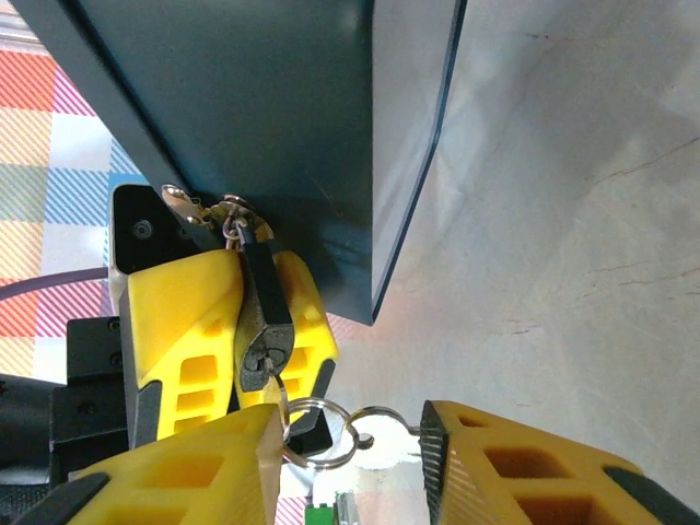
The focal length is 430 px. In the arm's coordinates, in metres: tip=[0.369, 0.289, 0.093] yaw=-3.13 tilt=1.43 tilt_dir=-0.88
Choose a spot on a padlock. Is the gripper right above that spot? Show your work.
Padlock: at (266, 328)
Where the gripper would land: (656, 426)
Error right in the picture ≈ -0.006 m
Error up in the picture ≈ 0.022 m
Picture right, in the arm's axes = (cos(yaw), sin(yaw)) = (cos(-3.13), sin(-3.13)) = (-1.000, -0.012)
Picture up, in the arm's axes = (-sin(yaw), cos(yaw)) = (0.012, -1.000)
Move = error right × picture right + error up × picture up = -0.006 × (-1.000, -0.012) + 0.022 × (0.012, -1.000) = (0.006, -0.022) m
Target = tip + move = (0.369, 0.289) + (0.006, -0.022) = (0.375, 0.267) m
Length of the move = √(0.006² + (-0.022)²) = 0.023 m
Lined up (within 0.02 m)? 0.023 ≥ 0.02, so no
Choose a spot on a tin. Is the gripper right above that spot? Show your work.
Tin: at (273, 109)
Where the gripper would land: (656, 426)
Error right in the picture ≈ 0.027 m (as if seen from straight overhead; perspective puts the point's pixel left of the landing spot)
Error up in the picture ≈ 0.061 m
Picture right, in the arm's axes = (cos(yaw), sin(yaw)) = (cos(-3.13), sin(-3.13)) = (-1.000, -0.012)
Picture up, in the arm's axes = (-sin(yaw), cos(yaw)) = (0.012, -1.000)
Move = error right × picture right + error up × picture up = 0.027 × (-1.000, -0.012) + 0.061 × (0.012, -1.000) = (-0.026, -0.061) m
Target = tip + move = (0.369, 0.289) + (-0.026, -0.061) = (0.343, 0.228) m
Length of the move = √((-0.026)² + (-0.061)²) = 0.066 m
Lined up (within 0.02 m)? 0.066 ≥ 0.02, so no
